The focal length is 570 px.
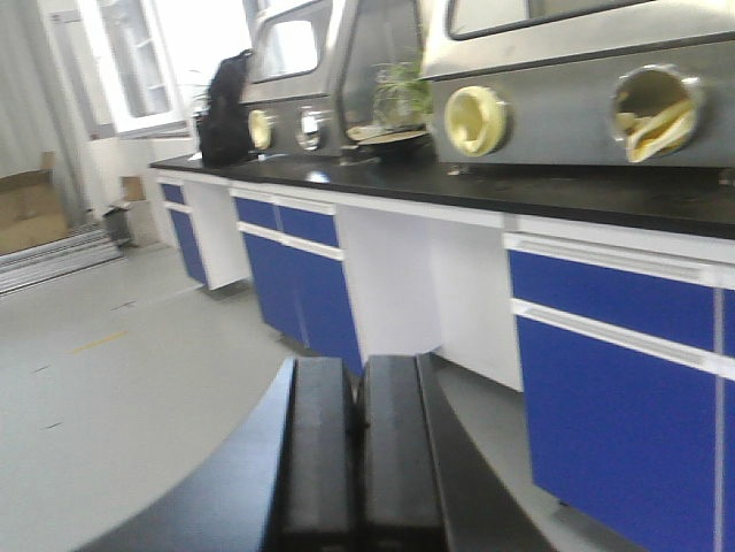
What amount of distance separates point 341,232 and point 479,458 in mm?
1597

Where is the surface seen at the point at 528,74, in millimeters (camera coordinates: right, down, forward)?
(339, -344, 1114)

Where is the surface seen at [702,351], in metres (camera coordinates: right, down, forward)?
(0.523, 0.152, 0.864)

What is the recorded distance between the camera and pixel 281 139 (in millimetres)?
2159

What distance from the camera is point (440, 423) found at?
9.6 cm

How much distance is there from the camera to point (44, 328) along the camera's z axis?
124.11 inches

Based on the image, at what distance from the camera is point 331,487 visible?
0.082 metres

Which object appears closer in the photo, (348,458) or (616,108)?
(348,458)

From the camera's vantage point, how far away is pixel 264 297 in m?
2.368

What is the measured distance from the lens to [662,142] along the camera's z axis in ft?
2.981

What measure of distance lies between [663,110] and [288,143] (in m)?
1.414

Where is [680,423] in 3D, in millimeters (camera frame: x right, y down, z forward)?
(533, 283, 939)

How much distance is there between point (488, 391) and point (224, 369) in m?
1.064

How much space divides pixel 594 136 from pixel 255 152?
1646mm

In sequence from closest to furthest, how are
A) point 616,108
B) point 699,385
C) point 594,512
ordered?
point 699,385, point 616,108, point 594,512

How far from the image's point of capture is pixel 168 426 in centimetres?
194.6

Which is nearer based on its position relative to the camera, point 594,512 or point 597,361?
point 597,361

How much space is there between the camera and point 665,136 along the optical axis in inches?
35.95

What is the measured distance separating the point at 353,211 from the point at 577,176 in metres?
0.706

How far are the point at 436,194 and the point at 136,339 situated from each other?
2.043 meters

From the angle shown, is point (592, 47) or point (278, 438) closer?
point (278, 438)

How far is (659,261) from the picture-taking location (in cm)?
86.2

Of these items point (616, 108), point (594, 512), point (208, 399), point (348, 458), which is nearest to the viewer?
point (348, 458)
